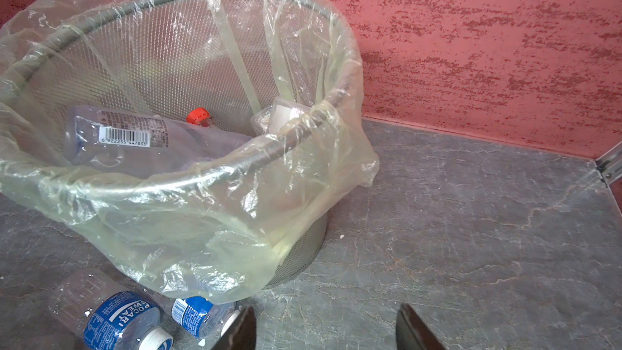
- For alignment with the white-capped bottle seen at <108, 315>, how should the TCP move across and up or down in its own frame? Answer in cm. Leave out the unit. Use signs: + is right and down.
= [-25.3, 17.6]
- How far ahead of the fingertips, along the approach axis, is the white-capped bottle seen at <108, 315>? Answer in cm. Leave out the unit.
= 13.1
